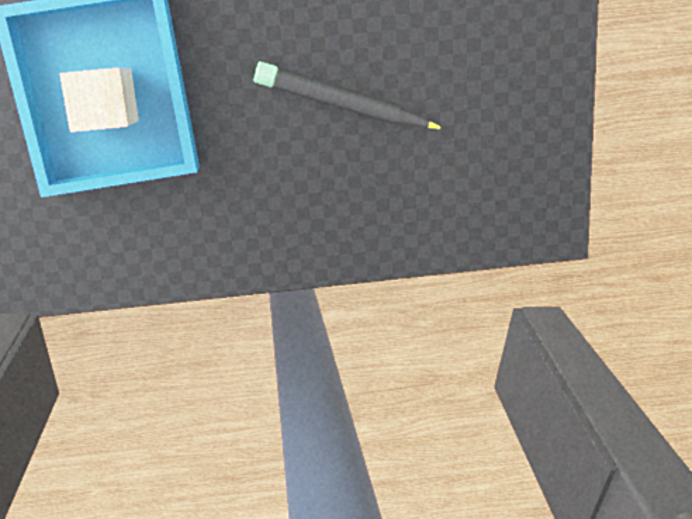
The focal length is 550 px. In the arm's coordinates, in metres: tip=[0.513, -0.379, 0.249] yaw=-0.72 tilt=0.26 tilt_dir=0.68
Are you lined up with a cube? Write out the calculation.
Cube: pixel (100, 99)
Spot straight below the gripper: (256, 147)
Error right in the image ≈ -0.102 m
Error up in the image ≈ 0.040 m
Image right, in the arm's axes = (cos(yaw), sin(yaw)) = (cos(-0.72), sin(-0.72)) = (0.752, -0.659)
Image up, in the arm's axes = (-sin(yaw), cos(yaw)) = (0.659, 0.752)
Move = error right × image right + error up × image up = -0.102 × (0.752, -0.659) + 0.040 × (0.659, 0.752) = (-0.050, 0.097) m
New position = tip + move = (0.513, -0.379) + (-0.050, 0.097) = (0.463, -0.282) m
Distance to move = √((-0.050)² + 0.097²) = 0.109 m
Lined up (within 0.02 m)? 0.109 ≥ 0.02, so no
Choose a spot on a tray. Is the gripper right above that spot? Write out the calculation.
Tray: pixel (99, 44)
Spot straight below the gripper: (256, 147)
Error right in the image ≈ -0.110 m
Error up in the image ≈ 0.077 m
Image right, in the arm's axes = (cos(yaw), sin(yaw)) = (cos(-0.72), sin(-0.72)) = (0.752, -0.659)
Image up, in the arm's axes = (-sin(yaw), cos(yaw)) = (0.659, 0.752)
Move = error right × image right + error up × image up = -0.110 × (0.752, -0.659) + 0.077 × (0.659, 0.752) = (-0.032, 0.130) m
New position = tip + move = (0.513, -0.379) + (-0.032, 0.130) = (0.481, -0.249) m
Distance to move = √((-0.032)² + 0.130²) = 0.134 m
Lined up (within 0.02 m)? 0.134 ≥ 0.02, so no
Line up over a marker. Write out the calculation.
Marker: pixel (336, 96)
Spot straight below the gripper: (256, 147)
Error right in the image ≈ 0.058 m
Error up in the image ≈ 0.038 m
Image right, in the arm's axes = (cos(yaw), sin(yaw)) = (cos(-0.72), sin(-0.72)) = (0.752, -0.659)
Image up, in the arm's axes = (-sin(yaw), cos(yaw)) = (0.659, 0.752)
Move = error right × image right + error up × image up = 0.058 × (0.752, -0.659) + 0.038 × (0.659, 0.752) = (0.069, -0.010) m
New position = tip + move = (0.513, -0.379) + (0.069, -0.010) = (0.582, -0.389) m
Distance to move = √(0.069² + (-0.010)²) = 0.070 m
Lined up to begin with (within 0.02 m)? 0.070 ≥ 0.02, so no
